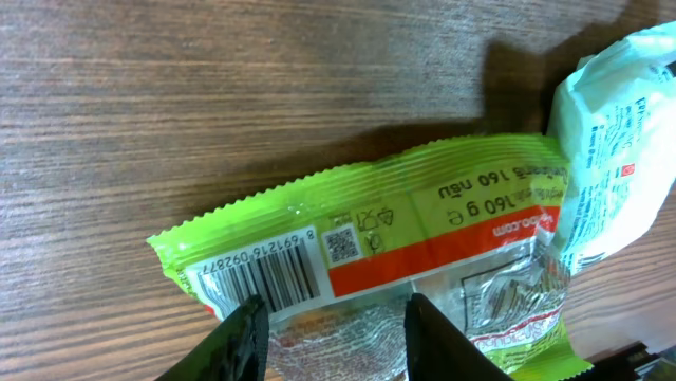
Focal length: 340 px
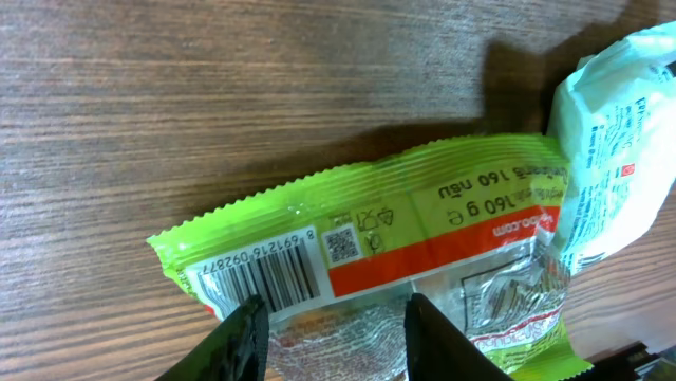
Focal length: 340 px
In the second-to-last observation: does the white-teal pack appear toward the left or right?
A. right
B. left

A

